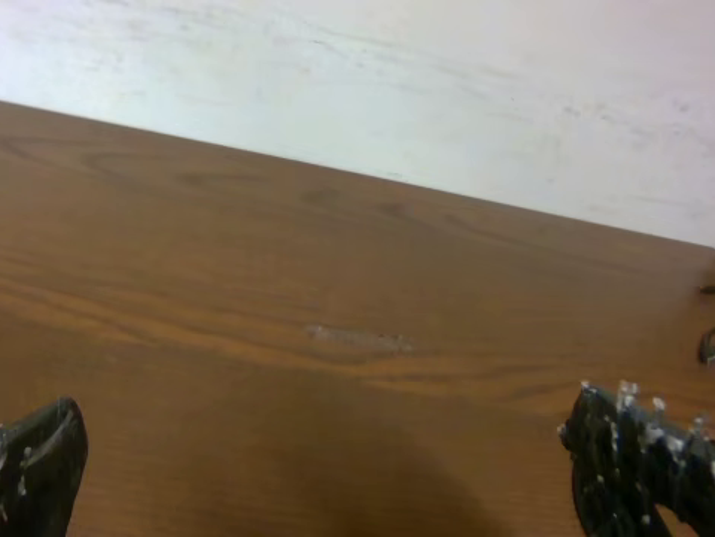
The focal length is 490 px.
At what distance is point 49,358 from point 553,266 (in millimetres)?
481

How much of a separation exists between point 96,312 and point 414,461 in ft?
0.765

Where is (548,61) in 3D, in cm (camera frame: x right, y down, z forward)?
(20.8, -22.7, 54.7)

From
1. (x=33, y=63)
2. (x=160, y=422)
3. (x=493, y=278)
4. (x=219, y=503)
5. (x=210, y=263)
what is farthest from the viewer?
(x=33, y=63)

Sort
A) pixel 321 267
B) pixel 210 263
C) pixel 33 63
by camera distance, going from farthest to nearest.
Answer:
pixel 33 63, pixel 321 267, pixel 210 263

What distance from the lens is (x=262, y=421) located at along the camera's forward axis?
0.943 ft

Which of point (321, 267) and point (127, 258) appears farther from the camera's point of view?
point (321, 267)

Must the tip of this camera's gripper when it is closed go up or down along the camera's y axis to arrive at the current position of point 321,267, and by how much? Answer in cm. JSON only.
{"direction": "up", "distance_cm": 3.5}

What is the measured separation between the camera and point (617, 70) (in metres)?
0.556

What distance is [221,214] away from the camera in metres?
0.463

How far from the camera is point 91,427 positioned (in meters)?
0.254

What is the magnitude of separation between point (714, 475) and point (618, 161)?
24.99 inches

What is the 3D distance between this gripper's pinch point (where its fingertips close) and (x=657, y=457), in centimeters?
5.6

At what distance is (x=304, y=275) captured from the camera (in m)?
0.416

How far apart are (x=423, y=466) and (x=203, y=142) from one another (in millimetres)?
461

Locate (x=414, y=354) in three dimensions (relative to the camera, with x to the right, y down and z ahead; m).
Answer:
(0.042, 0.065, 0.371)

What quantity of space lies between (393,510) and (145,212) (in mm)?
330

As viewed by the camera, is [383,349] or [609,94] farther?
[609,94]

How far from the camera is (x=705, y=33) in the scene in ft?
1.770

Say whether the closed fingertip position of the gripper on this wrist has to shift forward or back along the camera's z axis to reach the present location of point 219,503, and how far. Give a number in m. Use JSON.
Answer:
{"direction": "forward", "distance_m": 0.147}

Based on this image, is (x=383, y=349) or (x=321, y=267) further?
(x=321, y=267)

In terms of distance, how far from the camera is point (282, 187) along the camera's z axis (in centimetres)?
53.7

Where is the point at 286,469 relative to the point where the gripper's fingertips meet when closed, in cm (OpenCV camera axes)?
(-3.1, 7.7, 17.2)

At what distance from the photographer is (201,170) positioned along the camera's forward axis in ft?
1.720

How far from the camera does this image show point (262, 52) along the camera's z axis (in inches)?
20.86

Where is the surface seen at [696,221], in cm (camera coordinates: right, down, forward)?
(43.8, -6.1, 66.4)

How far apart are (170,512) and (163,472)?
0.022 metres
